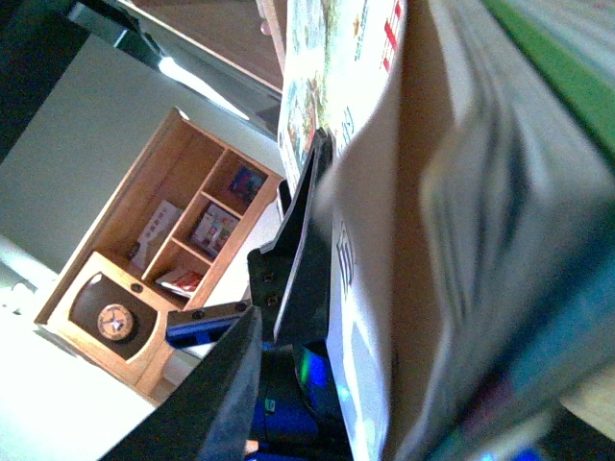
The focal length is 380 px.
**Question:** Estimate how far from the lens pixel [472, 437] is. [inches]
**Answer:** 2.9

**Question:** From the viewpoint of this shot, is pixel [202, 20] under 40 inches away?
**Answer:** yes

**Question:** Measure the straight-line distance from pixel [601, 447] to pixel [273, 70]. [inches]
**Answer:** 25.3

